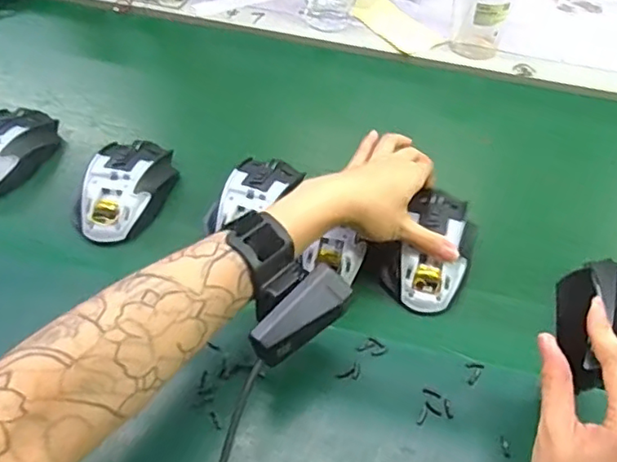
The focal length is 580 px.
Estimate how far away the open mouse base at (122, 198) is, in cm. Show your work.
Edge pixels: (117, 142), (117, 243)
Real size ≈ 9.3 cm
Size in pixels = 243 − 142 = 101 px
Depth = focal length × real size / size in pixels = 580 × 9.3 / 101 = 53.4 cm
